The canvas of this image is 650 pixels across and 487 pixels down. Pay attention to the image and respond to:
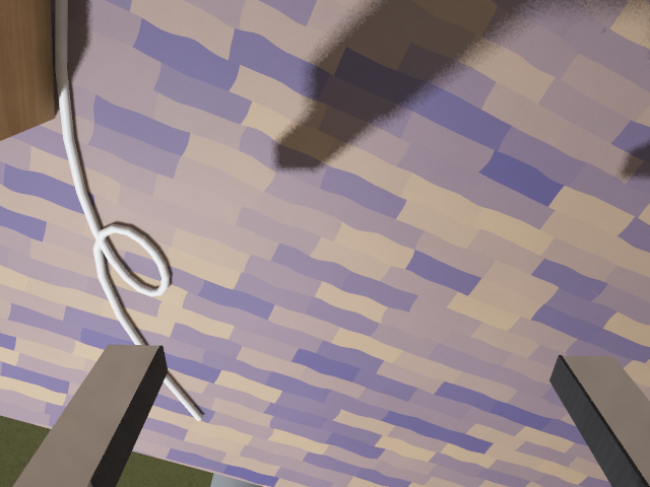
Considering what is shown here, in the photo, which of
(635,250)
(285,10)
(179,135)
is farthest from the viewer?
(635,250)

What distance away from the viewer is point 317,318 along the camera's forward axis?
21.2 cm

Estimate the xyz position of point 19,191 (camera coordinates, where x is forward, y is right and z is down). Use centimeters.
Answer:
(18.1, -12.7, -2.2)

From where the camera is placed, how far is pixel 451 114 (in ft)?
0.538

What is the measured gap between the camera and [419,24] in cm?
14.9

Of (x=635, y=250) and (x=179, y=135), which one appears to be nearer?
(x=179, y=135)

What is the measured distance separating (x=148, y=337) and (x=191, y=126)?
0.369 feet

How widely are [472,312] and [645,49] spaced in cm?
12.4

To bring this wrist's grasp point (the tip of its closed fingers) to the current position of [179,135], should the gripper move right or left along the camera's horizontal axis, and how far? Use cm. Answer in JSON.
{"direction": "left", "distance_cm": 6.6}

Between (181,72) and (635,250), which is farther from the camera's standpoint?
(635,250)

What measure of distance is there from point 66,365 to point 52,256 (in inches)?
2.70

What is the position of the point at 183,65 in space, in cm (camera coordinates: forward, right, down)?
(15.7, -5.1, -6.4)

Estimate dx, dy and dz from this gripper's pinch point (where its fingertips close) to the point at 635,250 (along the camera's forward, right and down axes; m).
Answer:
(0.074, 0.128, -0.030)

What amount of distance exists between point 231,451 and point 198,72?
0.215 m

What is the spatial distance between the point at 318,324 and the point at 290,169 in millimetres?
80

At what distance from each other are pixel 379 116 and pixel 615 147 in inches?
3.69

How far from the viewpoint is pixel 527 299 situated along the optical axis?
0.205 m

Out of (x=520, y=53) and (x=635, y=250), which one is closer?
(x=520, y=53)

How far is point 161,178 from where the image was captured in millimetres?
177

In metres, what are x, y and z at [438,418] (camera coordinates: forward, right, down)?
(0.246, 0.064, 0.099)

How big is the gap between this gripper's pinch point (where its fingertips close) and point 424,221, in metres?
0.087

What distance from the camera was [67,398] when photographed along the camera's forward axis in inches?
9.47

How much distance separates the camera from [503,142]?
0.169 m

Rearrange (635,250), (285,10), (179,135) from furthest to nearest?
(635,250)
(179,135)
(285,10)

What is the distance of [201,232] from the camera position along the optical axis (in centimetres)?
19.0

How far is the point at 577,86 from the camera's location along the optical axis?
159mm
